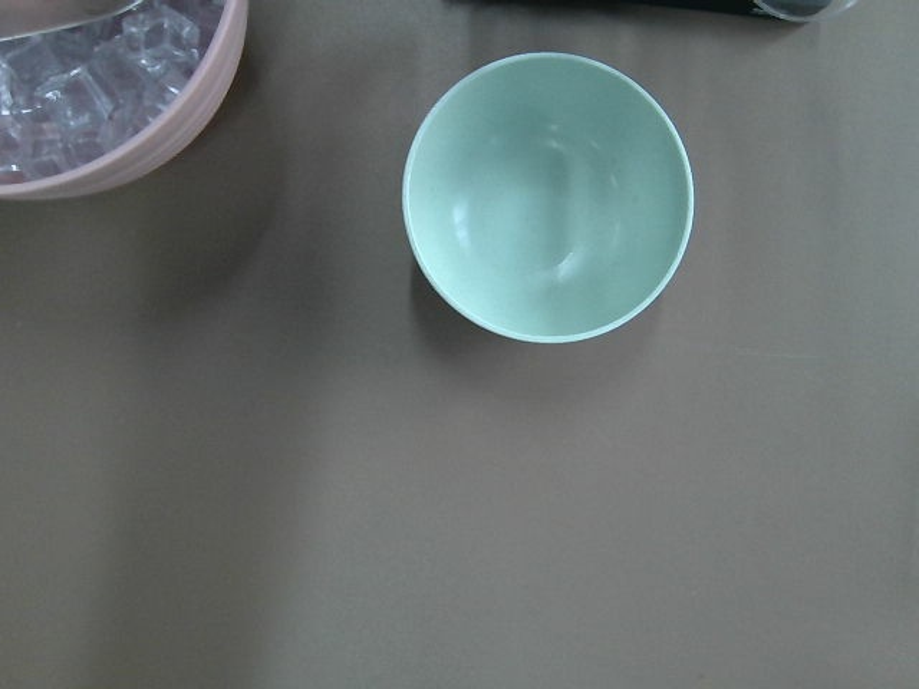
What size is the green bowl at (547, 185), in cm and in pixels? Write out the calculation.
True size ≈ 13.4 cm
Opposite edges: (404, 197), (692, 197)
Apparent size = 692 - 404 = 288 px
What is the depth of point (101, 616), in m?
0.345
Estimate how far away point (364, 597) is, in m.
0.352
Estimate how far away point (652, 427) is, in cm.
36.3
